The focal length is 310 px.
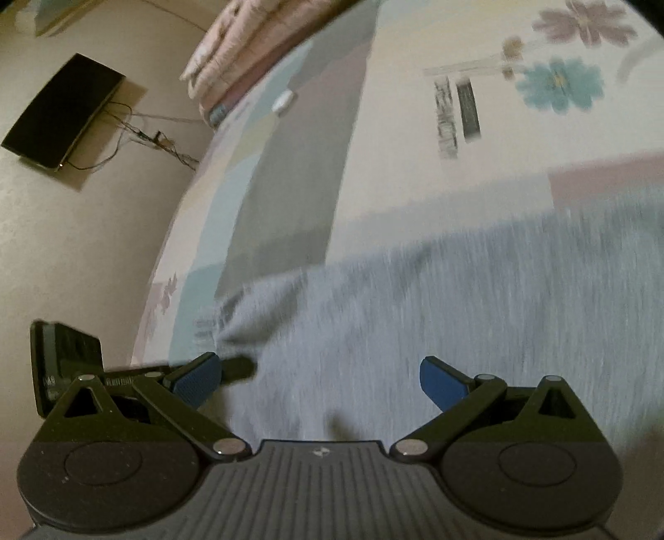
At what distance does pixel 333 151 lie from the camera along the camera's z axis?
322 millimetres

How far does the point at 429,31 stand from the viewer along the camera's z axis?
0.271m

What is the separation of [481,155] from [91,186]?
5.654 ft

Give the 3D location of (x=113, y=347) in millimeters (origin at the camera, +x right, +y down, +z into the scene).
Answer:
(-1040, 305, 1261)

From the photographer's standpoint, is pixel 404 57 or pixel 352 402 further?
pixel 404 57

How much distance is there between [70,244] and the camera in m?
1.137

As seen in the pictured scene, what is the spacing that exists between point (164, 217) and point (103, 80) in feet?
3.152

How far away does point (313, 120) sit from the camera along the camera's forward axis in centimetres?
40.0

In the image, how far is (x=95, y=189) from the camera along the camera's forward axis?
123.0 centimetres

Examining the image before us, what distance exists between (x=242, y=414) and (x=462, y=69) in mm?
382

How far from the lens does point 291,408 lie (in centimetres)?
22.5

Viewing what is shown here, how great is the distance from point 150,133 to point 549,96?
1896 millimetres

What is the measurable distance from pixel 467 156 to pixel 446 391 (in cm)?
16.8

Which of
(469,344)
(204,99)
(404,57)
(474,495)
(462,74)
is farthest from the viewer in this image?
(204,99)

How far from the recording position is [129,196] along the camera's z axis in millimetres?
1364

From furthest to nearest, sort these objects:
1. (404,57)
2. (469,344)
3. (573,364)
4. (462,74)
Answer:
(404,57) > (462,74) > (469,344) > (573,364)

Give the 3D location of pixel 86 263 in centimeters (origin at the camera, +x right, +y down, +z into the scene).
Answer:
(-116.8, -10.9, 119.5)

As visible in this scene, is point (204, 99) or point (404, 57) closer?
point (404, 57)

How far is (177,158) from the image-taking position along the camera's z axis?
155.6 centimetres

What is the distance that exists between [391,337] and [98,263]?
1573 millimetres

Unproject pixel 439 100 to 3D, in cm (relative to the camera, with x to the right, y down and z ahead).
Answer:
(10.5, -16.6, 22.6)

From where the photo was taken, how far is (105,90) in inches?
44.82
